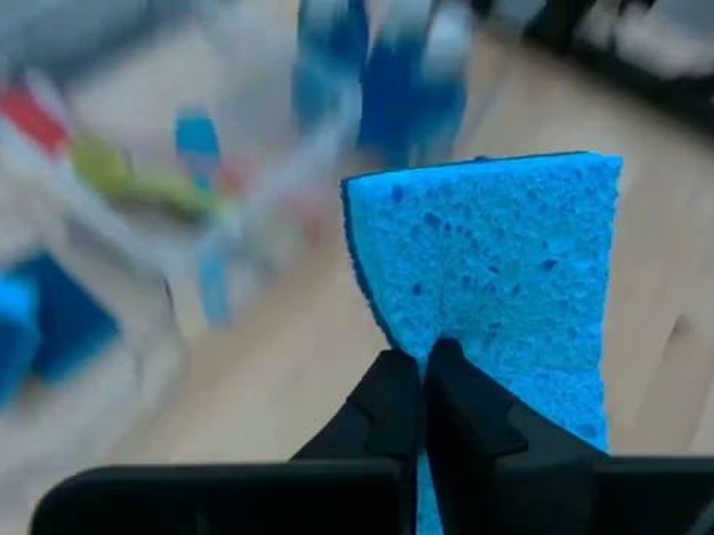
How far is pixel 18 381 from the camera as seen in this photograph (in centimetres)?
34.8

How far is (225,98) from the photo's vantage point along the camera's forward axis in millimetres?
501

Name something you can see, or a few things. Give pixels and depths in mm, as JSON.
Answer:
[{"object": "flat light-blue sponge", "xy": [490, 268], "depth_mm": 99}]

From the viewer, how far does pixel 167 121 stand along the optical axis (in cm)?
48.0

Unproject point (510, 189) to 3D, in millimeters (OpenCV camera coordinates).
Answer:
(31, -16, 96)

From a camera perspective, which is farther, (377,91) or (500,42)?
(500,42)

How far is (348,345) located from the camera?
0.393 m

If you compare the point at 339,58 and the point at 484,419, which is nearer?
the point at 484,419

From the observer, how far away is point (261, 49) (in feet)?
1.762

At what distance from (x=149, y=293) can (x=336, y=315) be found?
0.506 feet

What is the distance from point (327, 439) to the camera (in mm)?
63

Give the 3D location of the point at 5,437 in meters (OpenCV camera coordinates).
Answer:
(-0.248, 0.120, 0.339)

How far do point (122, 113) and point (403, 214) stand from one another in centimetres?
47.6

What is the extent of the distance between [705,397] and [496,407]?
1.441 feet

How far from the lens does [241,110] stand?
0.495 m

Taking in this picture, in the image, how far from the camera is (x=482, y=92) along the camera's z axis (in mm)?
544

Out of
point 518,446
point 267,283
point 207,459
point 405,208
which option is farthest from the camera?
point 267,283

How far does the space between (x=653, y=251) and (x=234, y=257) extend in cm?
40.1
